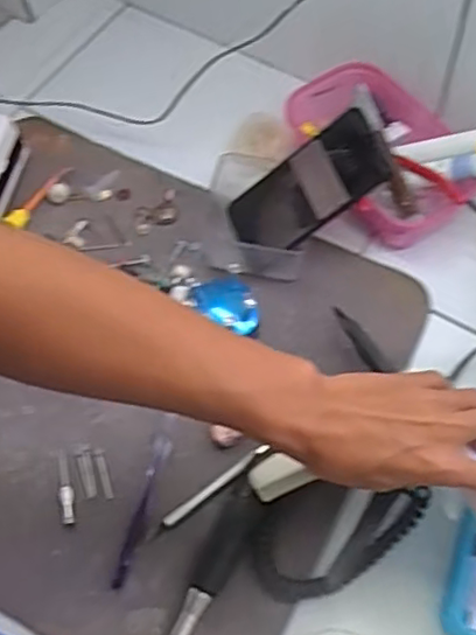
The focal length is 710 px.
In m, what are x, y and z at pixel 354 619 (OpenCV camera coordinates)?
(0.087, 0.219, 0.532)

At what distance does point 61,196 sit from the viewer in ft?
2.303

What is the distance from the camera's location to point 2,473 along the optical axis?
0.603 metres

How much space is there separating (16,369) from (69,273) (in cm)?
5.9

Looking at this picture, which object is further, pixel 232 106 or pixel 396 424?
pixel 232 106

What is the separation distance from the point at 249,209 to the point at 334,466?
0.974 feet

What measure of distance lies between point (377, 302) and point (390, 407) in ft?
0.718

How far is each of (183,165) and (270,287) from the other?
7.51 inches

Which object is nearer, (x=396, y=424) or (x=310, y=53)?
(x=396, y=424)

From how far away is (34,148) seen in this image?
0.742 metres

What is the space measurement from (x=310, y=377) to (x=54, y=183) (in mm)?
384

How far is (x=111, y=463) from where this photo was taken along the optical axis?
591mm

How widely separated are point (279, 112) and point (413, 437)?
0.386 m

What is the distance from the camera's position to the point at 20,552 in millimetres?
571

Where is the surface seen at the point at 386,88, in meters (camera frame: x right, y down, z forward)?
(0.148, -0.228, 0.676)

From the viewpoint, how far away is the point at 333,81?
26.90 inches

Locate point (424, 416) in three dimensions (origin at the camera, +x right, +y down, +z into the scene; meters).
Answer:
(0.117, 0.061, 0.441)

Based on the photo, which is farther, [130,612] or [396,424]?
[130,612]

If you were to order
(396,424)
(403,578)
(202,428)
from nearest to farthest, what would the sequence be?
(396,424) → (403,578) → (202,428)

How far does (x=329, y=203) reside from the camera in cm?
59.9

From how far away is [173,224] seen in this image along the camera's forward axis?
2.267ft

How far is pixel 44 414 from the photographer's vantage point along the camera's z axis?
61.9 centimetres

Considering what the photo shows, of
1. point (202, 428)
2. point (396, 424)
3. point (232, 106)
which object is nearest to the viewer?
point (396, 424)
